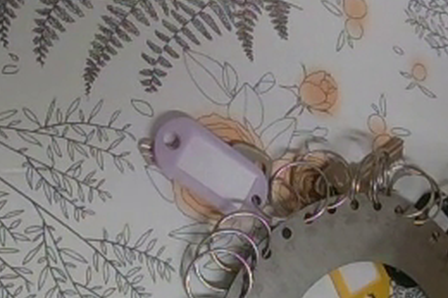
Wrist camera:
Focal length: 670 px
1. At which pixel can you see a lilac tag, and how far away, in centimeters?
(207, 162), 24.1 cm
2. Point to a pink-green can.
I don't see the pink-green can anywhere in the frame.
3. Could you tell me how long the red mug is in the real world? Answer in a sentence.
I don't see any red mug in this image.
